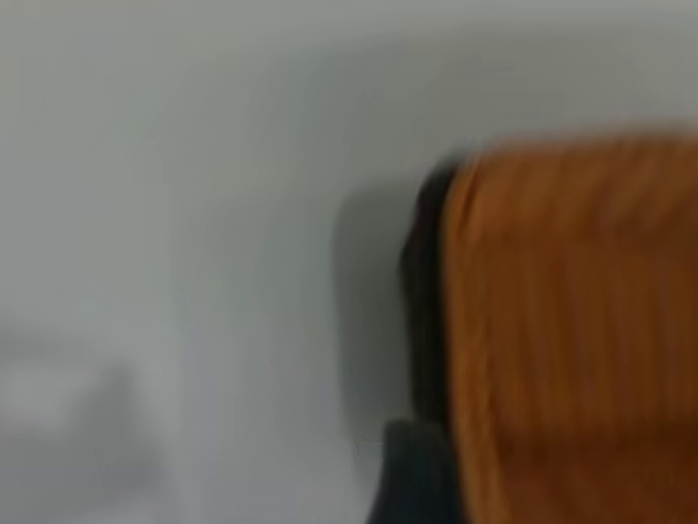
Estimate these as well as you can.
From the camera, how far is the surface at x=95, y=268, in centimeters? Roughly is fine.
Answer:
56
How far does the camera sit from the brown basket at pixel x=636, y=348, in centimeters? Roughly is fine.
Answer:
57
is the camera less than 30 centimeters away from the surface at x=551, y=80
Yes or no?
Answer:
No.
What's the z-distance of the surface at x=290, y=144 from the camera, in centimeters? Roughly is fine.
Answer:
60
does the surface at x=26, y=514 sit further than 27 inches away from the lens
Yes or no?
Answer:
No.
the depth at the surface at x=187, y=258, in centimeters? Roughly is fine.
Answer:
57
